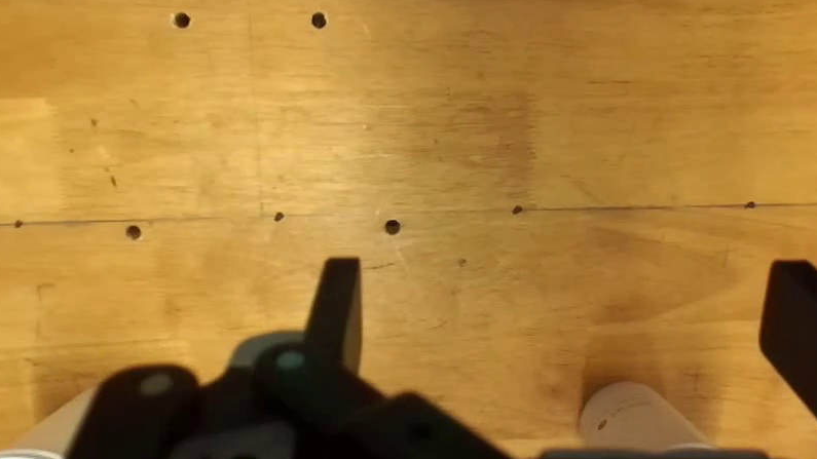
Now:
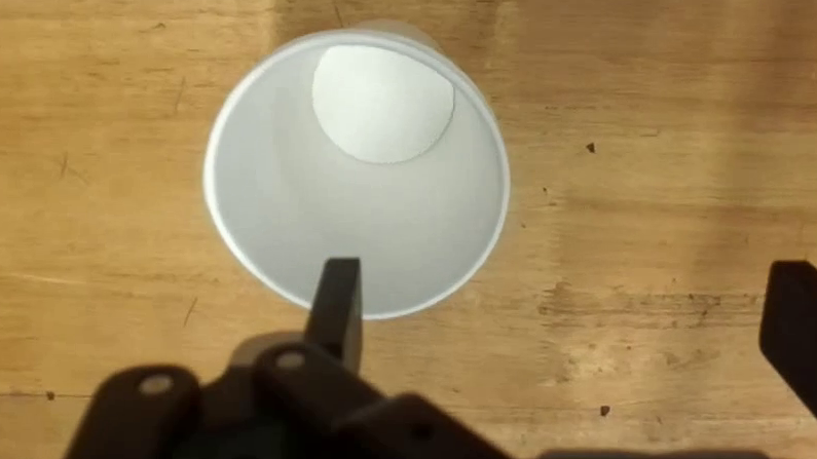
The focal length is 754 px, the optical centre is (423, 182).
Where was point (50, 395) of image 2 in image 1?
out of view
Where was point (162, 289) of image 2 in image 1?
out of view
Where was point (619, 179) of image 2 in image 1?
out of view
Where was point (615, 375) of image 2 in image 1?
out of view
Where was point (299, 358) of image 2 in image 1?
on the gripper
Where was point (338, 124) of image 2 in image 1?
hidden
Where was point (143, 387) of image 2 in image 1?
on the gripper
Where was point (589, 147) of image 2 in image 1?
out of view
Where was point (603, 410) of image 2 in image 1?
out of view
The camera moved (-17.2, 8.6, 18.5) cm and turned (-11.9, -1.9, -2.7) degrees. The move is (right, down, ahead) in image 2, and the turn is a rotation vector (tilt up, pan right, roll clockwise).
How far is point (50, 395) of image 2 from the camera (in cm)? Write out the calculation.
Same point in image 1: out of view, so can't triangulate
Depth ~ 39.8 cm
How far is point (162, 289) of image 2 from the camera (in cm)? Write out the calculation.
Same point in image 1: out of view, so can't triangulate
Depth ~ 37.1 cm
